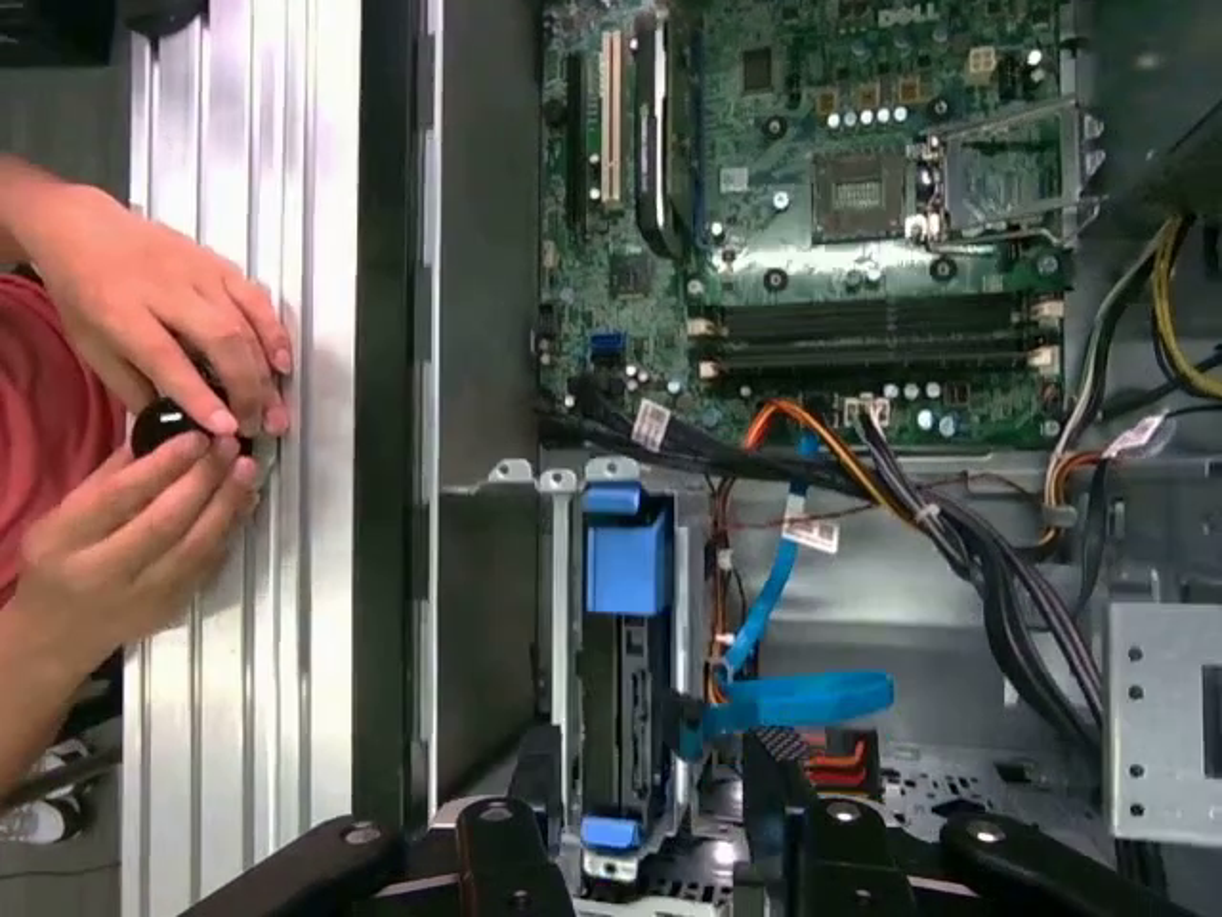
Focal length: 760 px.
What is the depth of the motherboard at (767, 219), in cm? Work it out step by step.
Actual span ≈ 25.0 cm
Endpoints: (542, 213), (1077, 228)
Apparent span = sqrt((1077 - 542)^2 + (228 - 213)^2) = 535 px
Distance = focal length * actual span / apparent span = 760 * 25.0 / 535 = 35.5 cm
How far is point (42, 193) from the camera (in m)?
0.44
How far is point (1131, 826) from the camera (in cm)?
19.4
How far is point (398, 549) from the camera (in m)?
0.24
